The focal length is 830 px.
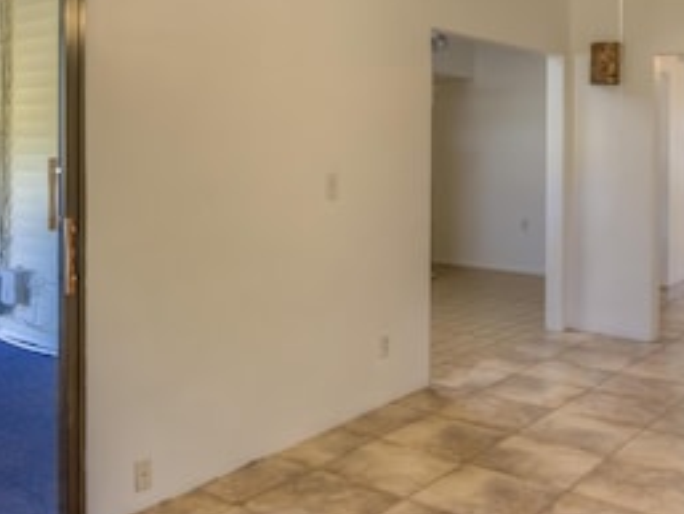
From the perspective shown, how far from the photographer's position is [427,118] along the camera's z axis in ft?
15.7

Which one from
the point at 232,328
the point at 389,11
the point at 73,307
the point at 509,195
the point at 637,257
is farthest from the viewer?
the point at 509,195

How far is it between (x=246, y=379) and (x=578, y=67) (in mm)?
3851

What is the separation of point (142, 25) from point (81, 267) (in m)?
0.95

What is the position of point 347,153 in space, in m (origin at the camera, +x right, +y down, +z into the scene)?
(0.03, -0.54, 4.23)

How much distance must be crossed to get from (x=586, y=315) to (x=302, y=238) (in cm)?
323

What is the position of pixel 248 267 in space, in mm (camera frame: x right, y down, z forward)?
(-418, 36, 3718)

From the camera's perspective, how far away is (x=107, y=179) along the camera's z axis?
308 centimetres

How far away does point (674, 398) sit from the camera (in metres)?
4.92

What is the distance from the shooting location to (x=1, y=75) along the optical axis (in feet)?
10.3

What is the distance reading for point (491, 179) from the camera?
9426mm

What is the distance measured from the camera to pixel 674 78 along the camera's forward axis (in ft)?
27.9

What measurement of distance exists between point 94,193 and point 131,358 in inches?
26.3

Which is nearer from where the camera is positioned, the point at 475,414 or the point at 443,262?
the point at 475,414

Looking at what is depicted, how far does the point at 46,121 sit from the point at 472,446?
8.15 ft

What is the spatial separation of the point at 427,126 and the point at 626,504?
2.28 meters

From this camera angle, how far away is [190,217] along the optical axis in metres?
3.41

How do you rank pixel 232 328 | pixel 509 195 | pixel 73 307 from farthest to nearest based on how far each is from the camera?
pixel 509 195, pixel 232 328, pixel 73 307

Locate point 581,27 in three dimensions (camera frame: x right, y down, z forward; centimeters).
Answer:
(181, -174, 616)

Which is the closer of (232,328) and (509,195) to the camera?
(232,328)

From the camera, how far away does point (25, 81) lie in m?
3.10

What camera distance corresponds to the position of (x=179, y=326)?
3435 mm
